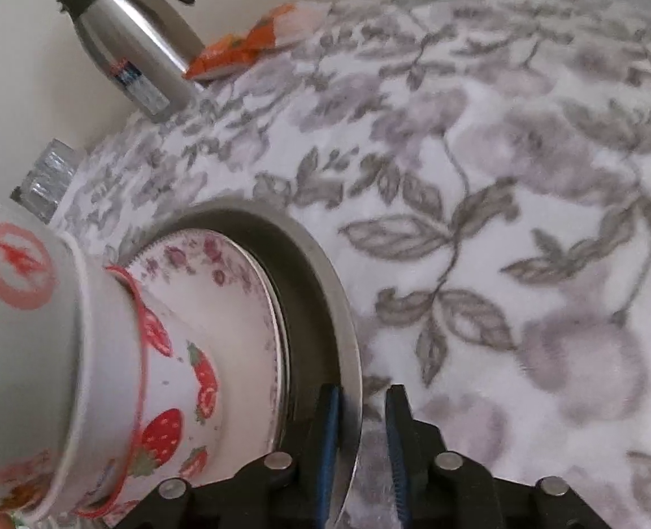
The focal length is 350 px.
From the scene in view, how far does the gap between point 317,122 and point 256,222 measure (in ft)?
0.380

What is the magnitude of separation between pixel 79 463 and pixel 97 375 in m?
0.028

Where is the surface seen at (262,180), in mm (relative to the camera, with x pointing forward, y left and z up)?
(244, 46, 61)

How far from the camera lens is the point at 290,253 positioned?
157 millimetres

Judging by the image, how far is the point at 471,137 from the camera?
0.596ft

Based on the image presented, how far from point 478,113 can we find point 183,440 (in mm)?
233

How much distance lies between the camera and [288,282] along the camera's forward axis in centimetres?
15.3

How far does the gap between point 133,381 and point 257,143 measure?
0.222 metres

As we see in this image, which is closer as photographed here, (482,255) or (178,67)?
(482,255)

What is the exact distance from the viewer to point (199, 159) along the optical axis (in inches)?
12.06

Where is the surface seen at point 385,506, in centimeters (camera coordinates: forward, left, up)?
(11.6, -2.3, -9.9)

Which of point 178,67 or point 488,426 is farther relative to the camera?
point 178,67

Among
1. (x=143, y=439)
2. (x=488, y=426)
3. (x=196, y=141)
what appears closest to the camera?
(x=143, y=439)

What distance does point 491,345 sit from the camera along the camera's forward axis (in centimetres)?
12.9

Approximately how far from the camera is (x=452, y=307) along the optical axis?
145 millimetres

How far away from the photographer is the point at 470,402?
0.123m

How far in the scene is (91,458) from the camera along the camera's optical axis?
0.073 meters

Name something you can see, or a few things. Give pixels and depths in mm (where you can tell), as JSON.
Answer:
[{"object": "steel thermos jug", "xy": [134, 46], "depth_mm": 321}, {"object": "strawberry bowl", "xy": [169, 391], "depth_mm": 111}, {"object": "plain white bowl", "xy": [22, 357]}, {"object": "orange snack packet", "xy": [243, 46], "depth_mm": 348}]
